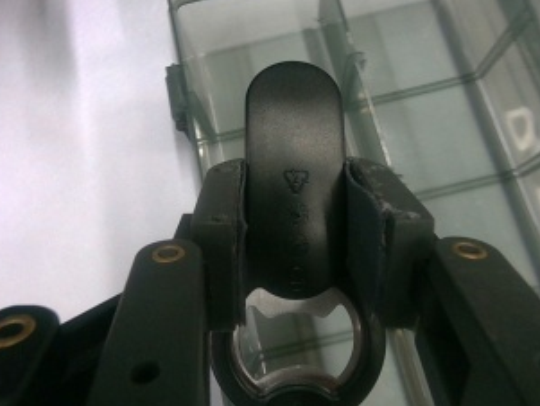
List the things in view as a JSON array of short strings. ["black bottle opener", "gripper fingers", "clear divided box", "white surface"]
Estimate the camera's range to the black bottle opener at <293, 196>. Around 9.0 cm.
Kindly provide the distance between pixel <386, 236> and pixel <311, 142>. My estimate is 3.2 cm.
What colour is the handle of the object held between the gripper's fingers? The handle is black.
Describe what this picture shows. A dark gripper holds a black bottle opener with a metal ring-shaped end above a clear, divided plastic box on a white surface.
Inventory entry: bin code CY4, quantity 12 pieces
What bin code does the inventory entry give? The bin code is CY4.
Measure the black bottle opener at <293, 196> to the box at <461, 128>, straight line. Best guess: 12.0 cm.
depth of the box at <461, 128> About 17.3 cm.
